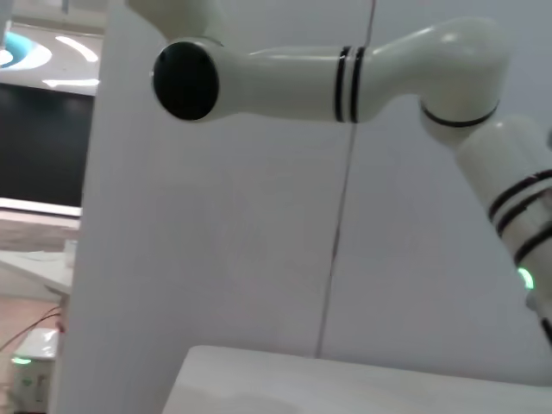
- point-to-point distance pixel x=242, y=178–pixel x=448, y=54 (cm): 41
- est. distance pixel x=47, y=105 to pixel x=17, y=145 (cm): 35
- pixel x=47, y=105 range from camera (cm): 369
- viewer distance to pixel x=448, y=54 (cm): 37
- pixel x=17, y=145 distance from viewpoint (cm): 372
- depth at pixel x=3, y=98 (cm): 368
- pixel x=319, y=126 to pixel x=409, y=383 straight line (cm): 37
- pixel x=242, y=178 distance to camera (cm): 73
